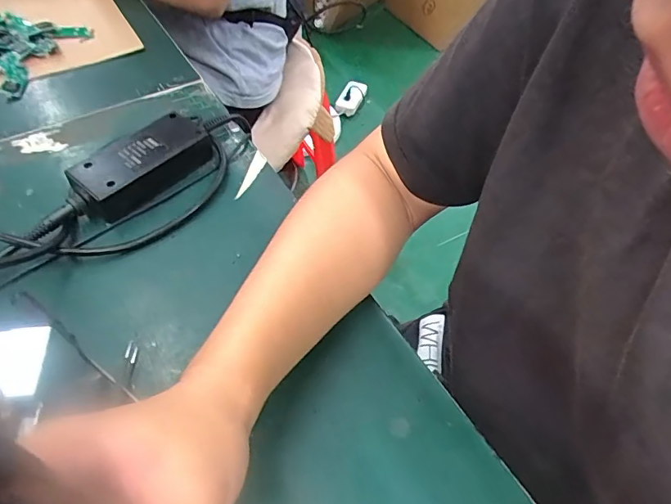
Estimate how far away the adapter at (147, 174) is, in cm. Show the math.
Opposite edges: (81, 199), (202, 126)
Actual size ≈ 12.7 cm
Apparent size = √((202 − 81)² + (199 − 126)²) = 141 px
Focal length ≈ 460 px
Distance = focal length × actual size / apparent size = 460 × 12.7 / 141 = 41.4 cm
